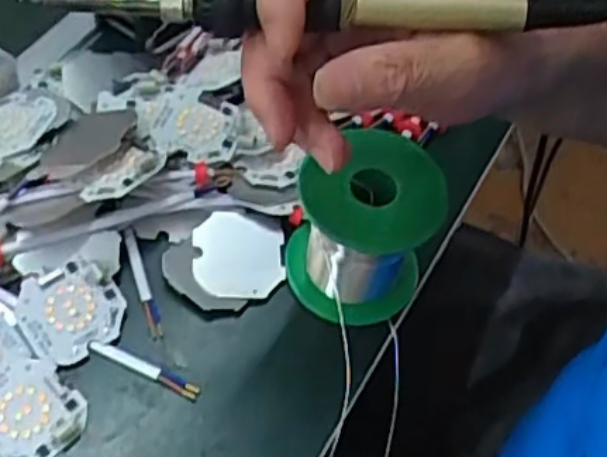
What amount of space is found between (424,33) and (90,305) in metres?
0.21

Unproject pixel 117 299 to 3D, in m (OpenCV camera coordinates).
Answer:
(-0.090, 0.035, 0.389)

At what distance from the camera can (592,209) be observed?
4.378 feet

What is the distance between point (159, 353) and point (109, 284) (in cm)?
4.2

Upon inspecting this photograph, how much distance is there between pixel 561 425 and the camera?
43.6 centimetres

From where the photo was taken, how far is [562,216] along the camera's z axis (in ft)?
4.31

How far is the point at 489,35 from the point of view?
28.3cm

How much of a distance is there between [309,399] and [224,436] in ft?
0.14

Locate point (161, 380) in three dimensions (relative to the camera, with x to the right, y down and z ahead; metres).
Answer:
(-0.067, 0.071, 0.376)

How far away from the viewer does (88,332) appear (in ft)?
1.24

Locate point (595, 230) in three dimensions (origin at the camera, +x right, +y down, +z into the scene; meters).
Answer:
(0.486, 0.003, 1.355)

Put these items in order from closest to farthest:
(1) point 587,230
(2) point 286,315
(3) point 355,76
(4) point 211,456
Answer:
1. (3) point 355,76
2. (4) point 211,456
3. (2) point 286,315
4. (1) point 587,230

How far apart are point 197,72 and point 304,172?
0.421 ft

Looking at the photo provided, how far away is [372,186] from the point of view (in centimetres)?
36.5

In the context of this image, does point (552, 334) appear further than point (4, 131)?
Yes

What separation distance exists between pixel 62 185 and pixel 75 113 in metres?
0.06

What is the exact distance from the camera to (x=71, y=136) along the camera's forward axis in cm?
42.6

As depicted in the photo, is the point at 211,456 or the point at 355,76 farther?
the point at 211,456

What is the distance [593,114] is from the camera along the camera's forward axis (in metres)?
0.38

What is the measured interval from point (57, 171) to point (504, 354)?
31.3 centimetres

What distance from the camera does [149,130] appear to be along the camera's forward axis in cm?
41.7

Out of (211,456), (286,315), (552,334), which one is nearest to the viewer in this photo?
(211,456)
